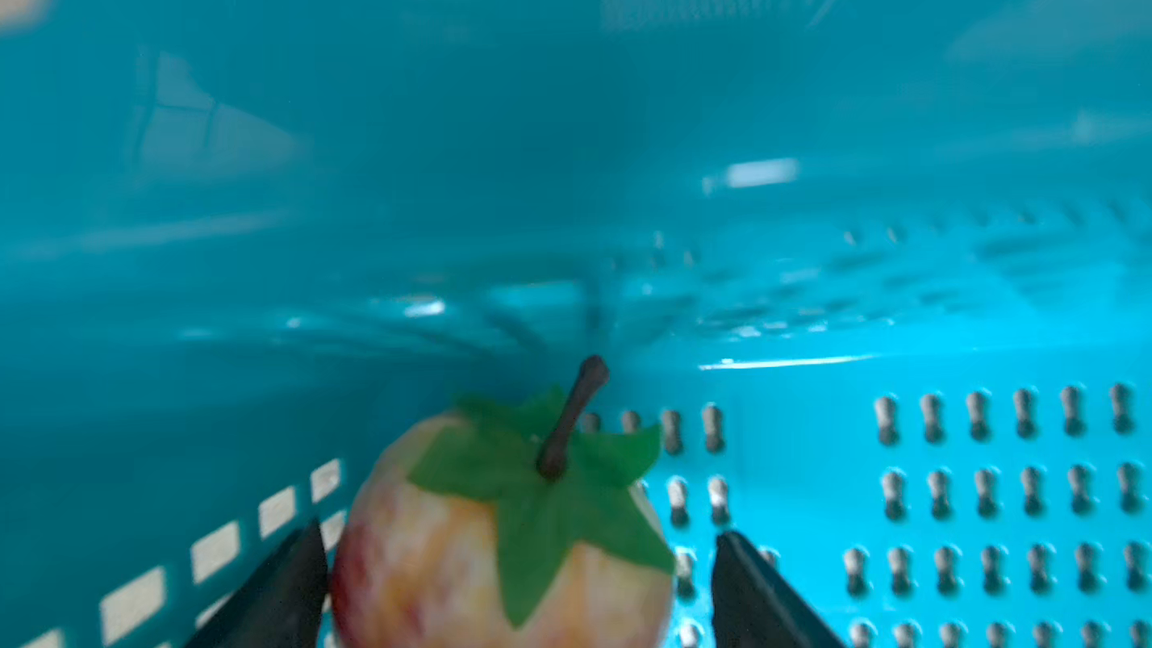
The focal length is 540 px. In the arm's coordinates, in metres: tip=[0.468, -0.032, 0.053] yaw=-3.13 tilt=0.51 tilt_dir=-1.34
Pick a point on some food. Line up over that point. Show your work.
Food: pixel (507, 564)
Where the gripper would land: (511, 567)
Offset right in the image ≈ 0.001 m
Offset up in the image ≈ 0.009 m
Image right, in the arm's axes = (cos(yaw), sin(yaw)) = (cos(-3.13), sin(-3.13)) = (-1.000, -0.012)
Image up, in the arm's axes = (-sin(yaw), cos(yaw)) = (0.012, -1.000)
Move = offset right × image right + offset up × image up = 0.001 × (-1.000, -0.012) + 0.009 × (0.012, -1.000) = (-0.001, -0.009) m
Target = tip + move = (0.468, -0.032) + (-0.001, -0.009) = (0.467, -0.041) m
Length of the move = √((-0.001)² + (-0.009)²) = 0.009 m
Lined up before moving (within 0.02 m)? 0.009 < 0.02, so yes
